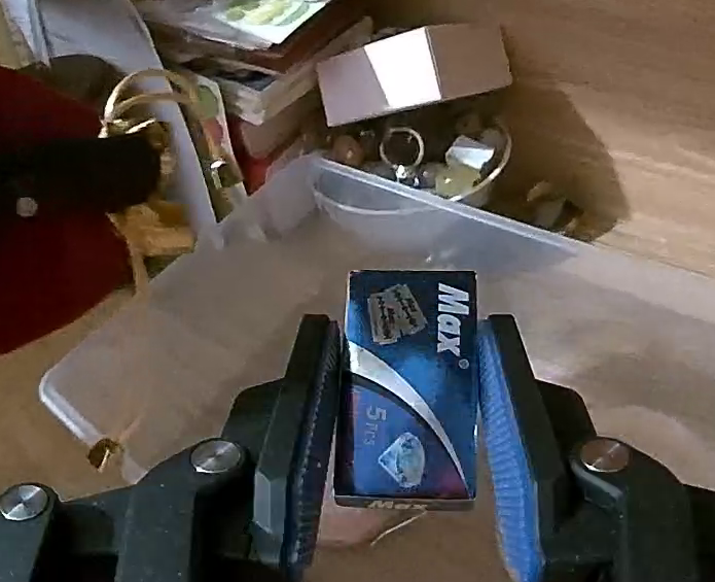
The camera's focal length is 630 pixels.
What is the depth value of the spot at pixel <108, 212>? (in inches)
Estimated at 6.2in.
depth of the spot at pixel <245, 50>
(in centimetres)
Approximately 28.1cm.
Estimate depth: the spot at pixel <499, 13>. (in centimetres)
Maybe 29.8cm.
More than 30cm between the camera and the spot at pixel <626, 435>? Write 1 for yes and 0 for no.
0
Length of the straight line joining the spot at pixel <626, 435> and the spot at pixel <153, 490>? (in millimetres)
Best guess: 144mm.
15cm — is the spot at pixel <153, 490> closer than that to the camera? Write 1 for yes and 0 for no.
1
